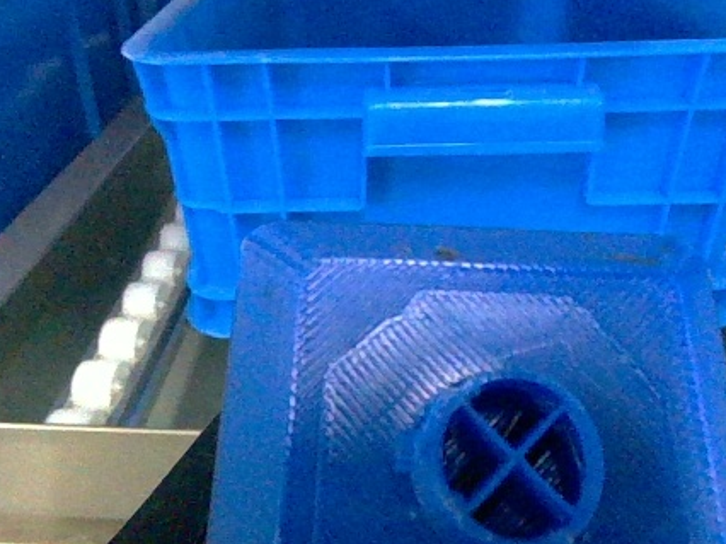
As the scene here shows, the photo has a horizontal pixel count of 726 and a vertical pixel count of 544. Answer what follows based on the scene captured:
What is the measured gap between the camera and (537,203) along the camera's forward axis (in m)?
0.327

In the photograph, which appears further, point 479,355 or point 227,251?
point 227,251

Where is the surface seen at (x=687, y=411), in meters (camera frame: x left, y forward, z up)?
(-0.029, 0.062, -0.013)

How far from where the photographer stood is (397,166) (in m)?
0.315

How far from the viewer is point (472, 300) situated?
0.064 meters

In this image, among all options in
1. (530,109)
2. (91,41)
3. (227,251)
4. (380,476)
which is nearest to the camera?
(380,476)

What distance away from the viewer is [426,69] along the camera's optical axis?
0.931ft

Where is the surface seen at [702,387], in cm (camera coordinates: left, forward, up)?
(-3.1, 6.2, -1.1)

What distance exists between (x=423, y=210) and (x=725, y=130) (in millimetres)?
142

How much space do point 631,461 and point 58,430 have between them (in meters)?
0.304

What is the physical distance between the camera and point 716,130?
11.98 inches

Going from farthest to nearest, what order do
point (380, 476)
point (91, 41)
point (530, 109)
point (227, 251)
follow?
point (91, 41) > point (227, 251) > point (530, 109) > point (380, 476)

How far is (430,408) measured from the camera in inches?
2.44

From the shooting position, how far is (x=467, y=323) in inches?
2.50

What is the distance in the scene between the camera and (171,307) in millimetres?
438

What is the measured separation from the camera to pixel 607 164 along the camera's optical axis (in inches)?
12.35

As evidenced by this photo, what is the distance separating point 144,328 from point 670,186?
0.301 m

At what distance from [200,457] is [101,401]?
32.4 cm

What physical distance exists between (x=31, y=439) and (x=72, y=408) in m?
0.054

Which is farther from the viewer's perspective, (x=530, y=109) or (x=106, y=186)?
(x=106, y=186)

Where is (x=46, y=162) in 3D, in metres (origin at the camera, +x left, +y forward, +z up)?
(0.240, 0.520, 0.083)

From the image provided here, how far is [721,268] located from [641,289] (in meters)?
0.339

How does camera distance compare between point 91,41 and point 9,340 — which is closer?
point 9,340
